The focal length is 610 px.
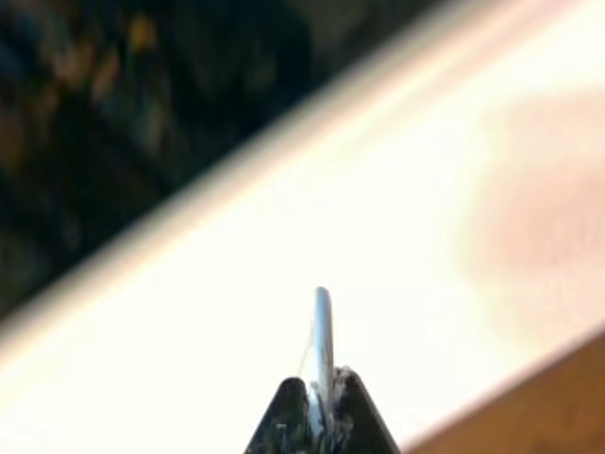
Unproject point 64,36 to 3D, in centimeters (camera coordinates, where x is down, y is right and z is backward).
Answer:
(-64.9, -80.9, -202.6)

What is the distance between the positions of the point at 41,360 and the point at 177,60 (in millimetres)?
1594

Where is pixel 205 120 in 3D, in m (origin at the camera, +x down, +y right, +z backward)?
(-0.348, -0.314, -1.955)

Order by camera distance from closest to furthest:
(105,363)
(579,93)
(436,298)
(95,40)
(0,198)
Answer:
(579,93)
(105,363)
(436,298)
(0,198)
(95,40)

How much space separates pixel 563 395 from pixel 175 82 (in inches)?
63.89

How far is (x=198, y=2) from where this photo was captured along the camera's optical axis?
1.912 metres

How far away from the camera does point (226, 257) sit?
18.86 inches

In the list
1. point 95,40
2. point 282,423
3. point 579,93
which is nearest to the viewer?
point 282,423

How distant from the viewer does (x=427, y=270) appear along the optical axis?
1.748 feet

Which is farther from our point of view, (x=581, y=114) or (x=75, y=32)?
(x=75, y=32)

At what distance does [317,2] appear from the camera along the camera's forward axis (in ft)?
6.445

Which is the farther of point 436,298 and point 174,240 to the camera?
point 436,298

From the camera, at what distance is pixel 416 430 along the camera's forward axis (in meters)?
0.666

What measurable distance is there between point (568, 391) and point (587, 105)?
0.989 feet

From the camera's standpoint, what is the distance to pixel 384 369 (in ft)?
1.949

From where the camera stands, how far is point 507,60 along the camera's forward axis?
43.4 centimetres

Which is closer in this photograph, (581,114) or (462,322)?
(581,114)

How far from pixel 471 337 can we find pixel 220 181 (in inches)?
11.65

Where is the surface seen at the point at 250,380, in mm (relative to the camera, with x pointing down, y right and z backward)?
(141, -48, -561)

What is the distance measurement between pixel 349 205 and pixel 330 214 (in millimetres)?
16

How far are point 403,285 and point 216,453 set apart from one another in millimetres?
257

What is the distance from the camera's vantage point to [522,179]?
497 millimetres

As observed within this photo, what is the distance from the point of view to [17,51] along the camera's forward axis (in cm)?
206.7
